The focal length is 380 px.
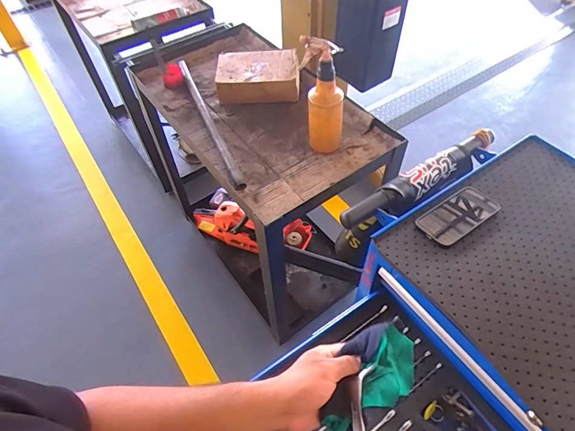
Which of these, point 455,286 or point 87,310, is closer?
point 455,286

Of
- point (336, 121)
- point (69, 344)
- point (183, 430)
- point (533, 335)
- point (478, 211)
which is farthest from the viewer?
point (69, 344)

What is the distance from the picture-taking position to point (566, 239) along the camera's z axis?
0.637 m

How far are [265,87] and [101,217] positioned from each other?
1.364 m

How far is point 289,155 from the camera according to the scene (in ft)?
3.367

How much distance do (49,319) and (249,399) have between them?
1708 millimetres

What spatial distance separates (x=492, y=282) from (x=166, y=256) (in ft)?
5.430

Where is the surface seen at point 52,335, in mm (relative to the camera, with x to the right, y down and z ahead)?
(-1052, 539, 1701)

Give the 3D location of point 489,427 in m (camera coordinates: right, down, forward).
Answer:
(0.340, 0.356, 0.638)

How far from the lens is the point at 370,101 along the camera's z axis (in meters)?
2.285

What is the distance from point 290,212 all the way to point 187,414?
1.718ft

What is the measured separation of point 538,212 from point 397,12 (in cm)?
89.0

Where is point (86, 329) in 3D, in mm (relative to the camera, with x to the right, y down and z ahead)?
(-911, 517, 1716)

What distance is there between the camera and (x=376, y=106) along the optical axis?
2322 mm

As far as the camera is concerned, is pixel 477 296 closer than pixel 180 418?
No

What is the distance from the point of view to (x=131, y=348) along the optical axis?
5.472 ft

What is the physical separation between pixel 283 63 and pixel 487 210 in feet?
2.445

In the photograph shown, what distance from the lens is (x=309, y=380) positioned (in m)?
0.418

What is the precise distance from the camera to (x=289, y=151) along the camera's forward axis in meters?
1.037

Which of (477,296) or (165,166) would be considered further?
(165,166)

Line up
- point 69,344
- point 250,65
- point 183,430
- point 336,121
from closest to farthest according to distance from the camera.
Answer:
point 183,430 < point 336,121 < point 250,65 < point 69,344

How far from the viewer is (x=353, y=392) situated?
1.429 ft

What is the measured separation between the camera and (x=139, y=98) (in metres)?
1.475
